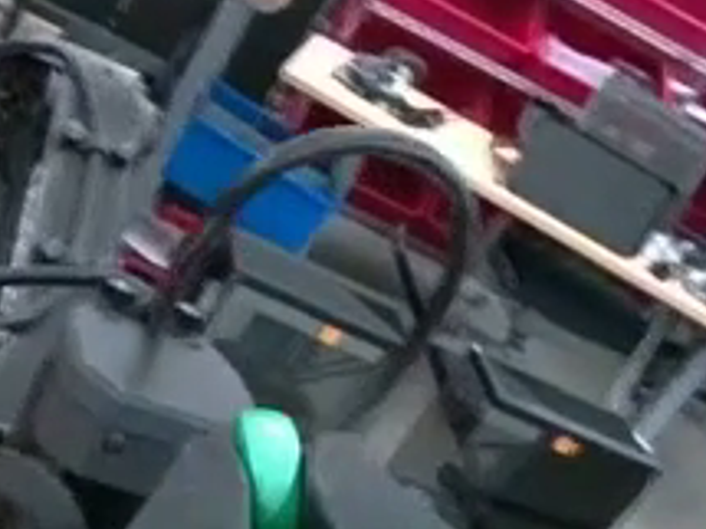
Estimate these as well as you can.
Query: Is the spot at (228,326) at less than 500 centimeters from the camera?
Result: yes
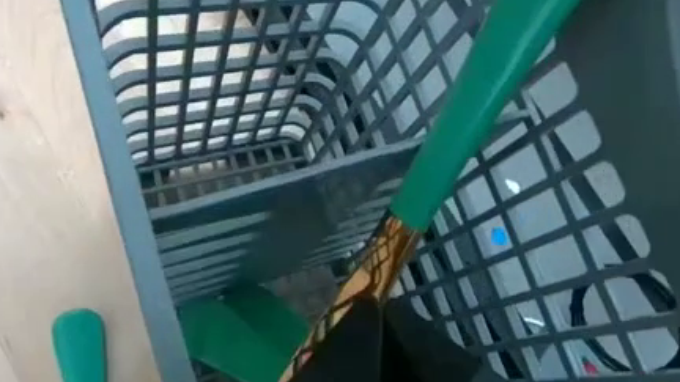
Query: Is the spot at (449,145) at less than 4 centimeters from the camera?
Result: no
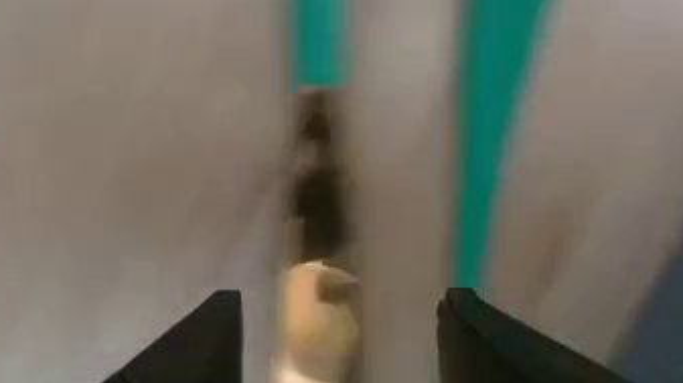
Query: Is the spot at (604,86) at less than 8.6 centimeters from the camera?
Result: no
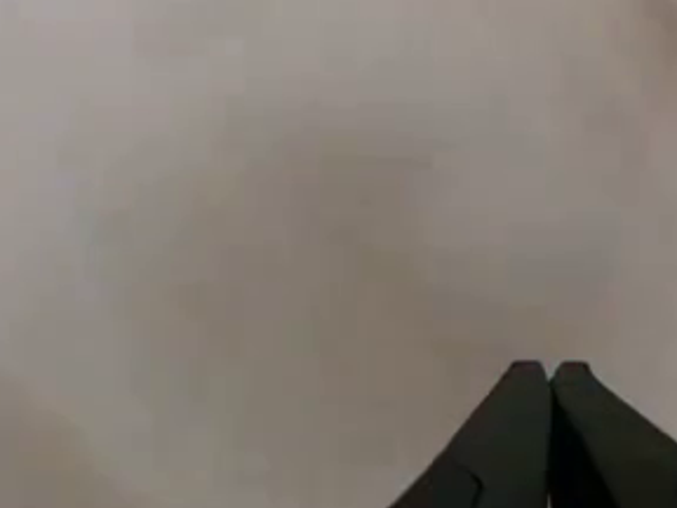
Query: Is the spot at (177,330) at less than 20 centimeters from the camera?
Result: yes
